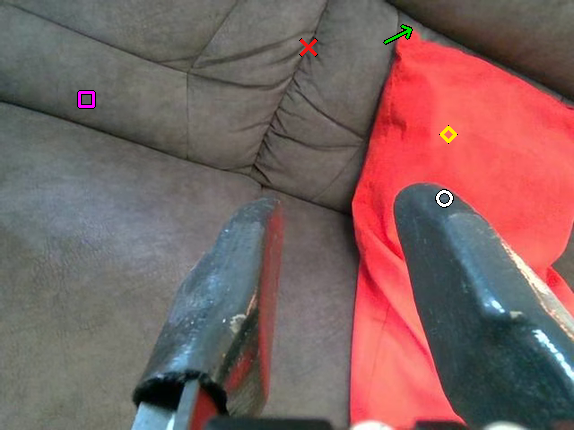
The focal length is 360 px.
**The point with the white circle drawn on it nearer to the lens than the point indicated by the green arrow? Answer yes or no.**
yes

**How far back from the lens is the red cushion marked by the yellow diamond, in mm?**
489

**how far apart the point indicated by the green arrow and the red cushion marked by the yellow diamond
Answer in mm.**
164

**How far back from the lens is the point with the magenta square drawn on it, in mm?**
483

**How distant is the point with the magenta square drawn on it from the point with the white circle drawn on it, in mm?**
524

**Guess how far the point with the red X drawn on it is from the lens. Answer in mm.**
529

